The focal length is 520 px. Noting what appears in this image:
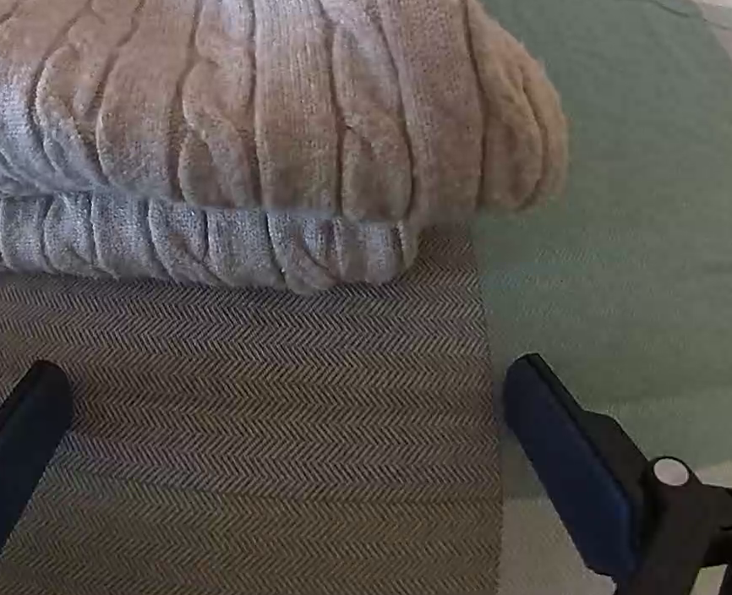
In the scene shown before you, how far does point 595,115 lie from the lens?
16.4cm

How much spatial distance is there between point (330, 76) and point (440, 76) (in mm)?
18

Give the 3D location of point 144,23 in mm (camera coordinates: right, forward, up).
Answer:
(-41, 82, 52)

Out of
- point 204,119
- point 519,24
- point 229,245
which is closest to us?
point 204,119

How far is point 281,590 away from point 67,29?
4.86 inches

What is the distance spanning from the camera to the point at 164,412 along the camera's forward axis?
4.30 inches

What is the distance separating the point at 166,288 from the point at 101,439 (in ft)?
0.132

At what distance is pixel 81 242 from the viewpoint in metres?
0.099

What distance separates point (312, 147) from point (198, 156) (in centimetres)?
1.8

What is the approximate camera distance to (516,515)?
0.365 ft

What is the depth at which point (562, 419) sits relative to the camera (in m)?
0.094

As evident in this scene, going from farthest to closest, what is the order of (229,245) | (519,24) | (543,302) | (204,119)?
(519,24) > (543,302) > (229,245) > (204,119)

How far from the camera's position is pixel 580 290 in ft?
0.447

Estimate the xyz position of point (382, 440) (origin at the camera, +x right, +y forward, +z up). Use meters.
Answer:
(0.004, 0.115, -0.032)

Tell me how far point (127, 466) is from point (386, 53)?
100mm

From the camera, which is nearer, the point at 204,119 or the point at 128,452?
the point at 204,119

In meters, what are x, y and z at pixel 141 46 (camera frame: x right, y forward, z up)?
(-0.040, 0.079, 0.045)

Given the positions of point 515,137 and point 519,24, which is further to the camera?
point 519,24

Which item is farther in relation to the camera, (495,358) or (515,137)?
(495,358)

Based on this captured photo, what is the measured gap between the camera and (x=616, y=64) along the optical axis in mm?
178

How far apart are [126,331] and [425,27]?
0.305 feet

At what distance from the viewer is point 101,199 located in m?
0.096

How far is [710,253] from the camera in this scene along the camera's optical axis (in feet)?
0.488
